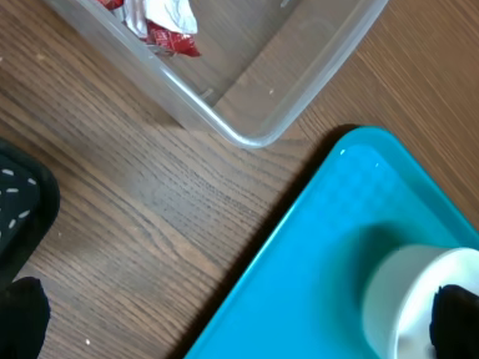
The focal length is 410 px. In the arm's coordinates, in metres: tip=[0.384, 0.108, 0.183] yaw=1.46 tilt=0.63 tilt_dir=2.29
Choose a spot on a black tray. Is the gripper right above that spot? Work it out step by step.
Black tray: pixel (35, 198)
Going straight down, the gripper lands at: (112, 204)
Offset right in the image ~ -0.046 m
Offset up in the image ~ 0.006 m
Image right, in the arm's axes = (cos(yaw), sin(yaw)) = (cos(1.46), sin(1.46)) = (0.111, 0.994)
Image up, in the arm's axes = (-sin(yaw), cos(yaw)) = (-0.994, 0.111)
Move = offset right * image right + offset up * image up = -0.046 * (0.111, 0.994) + 0.006 * (-0.994, 0.111) = (-0.011, -0.045) m
New position = tip + move = (0.384, 0.108) + (-0.011, -0.045) = (0.373, 0.063) m
Length of the move = sqrt((-0.011)**2 + (-0.045)**2) = 0.046 m
Lined up (within 0.02 m)? 0.046 >= 0.02, so no
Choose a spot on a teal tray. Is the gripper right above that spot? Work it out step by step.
Teal tray: pixel (371, 207)
Going straight down, the gripper lands at: (112, 204)
Offset right in the image ~ 0.219 m
Offset up in the image ~ -0.013 m
Image right, in the arm's axes = (cos(yaw), sin(yaw)) = (cos(1.46), sin(1.46)) = (0.111, 0.994)
Image up, in the arm's axes = (-sin(yaw), cos(yaw)) = (-0.994, 0.111)
Move = offset right * image right + offset up * image up = 0.219 * (0.111, 0.994) + (-0.013) * (-0.994, 0.111) = (0.037, 0.216) m
New position = tip + move = (0.384, 0.108) + (0.037, 0.216) = (0.421, 0.324) m
Length of the move = sqrt(0.037**2 + 0.216**2) = 0.219 m
Lined up (within 0.02 m)? 0.219 >= 0.02, so no
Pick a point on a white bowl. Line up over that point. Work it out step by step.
White bowl: pixel (420, 268)
Going straight down, the gripper lands at: (112, 204)
Offset right in the image ~ 0.230 m
Offset up in the image ~ -0.057 m
Image right, in the arm's axes = (cos(yaw), sin(yaw)) = (cos(1.46), sin(1.46)) = (0.111, 0.994)
Image up, in the arm's axes = (-sin(yaw), cos(yaw)) = (-0.994, 0.111)
Move = offset right * image right + offset up * image up = 0.230 * (0.111, 0.994) + (-0.057) * (-0.994, 0.111) = (0.082, 0.222) m
New position = tip + move = (0.384, 0.108) + (0.082, 0.222) = (0.466, 0.330) m
Length of the move = sqrt(0.082**2 + 0.222**2) = 0.237 m
Lined up before moving (within 0.02 m)? 0.237 >= 0.02, so no
